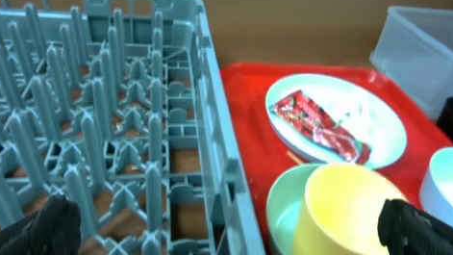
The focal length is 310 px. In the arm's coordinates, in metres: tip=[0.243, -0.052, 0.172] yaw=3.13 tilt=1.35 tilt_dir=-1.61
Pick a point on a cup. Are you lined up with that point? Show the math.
Cup: at (339, 250)
Going straight down, the gripper lands: below the picture
Error right in the picture ≈ 0.085 m
Error up in the picture ≈ 0.045 m
Picture right, in the arm's axes = (cos(yaw), sin(yaw)) = (cos(3.13), sin(3.13)) = (-1.000, 0.012)
Picture up, in the arm's axes = (-sin(yaw), cos(yaw)) = (-0.012, -1.000)
Move = error right * picture right + error up * picture up = 0.085 * (-1.000, 0.012) + 0.045 * (-0.012, -1.000) = (-0.086, -0.044) m
Target = tip + move = (0.243, -0.052) + (-0.086, -0.044) = (0.157, -0.096) m
Distance to move = sqrt((-0.086)^2 + (-0.044)^2) = 0.097 m
Lined up (within 0.02 m)? 0.097 >= 0.02, so no
